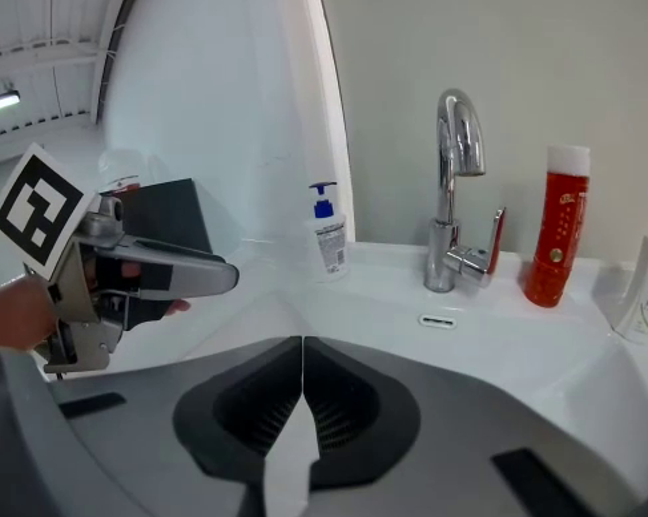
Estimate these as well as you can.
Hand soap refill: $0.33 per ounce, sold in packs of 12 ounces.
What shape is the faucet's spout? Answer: Curved, like a hook
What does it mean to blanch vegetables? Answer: Boil briefly, then chill in ice water
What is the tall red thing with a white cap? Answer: A bottle or canister
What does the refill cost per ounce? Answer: The refill costs $0.33 per ounce.
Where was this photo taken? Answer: It was taken at a white bathroom-style sink.
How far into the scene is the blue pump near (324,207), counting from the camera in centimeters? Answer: 30.8 centimeters
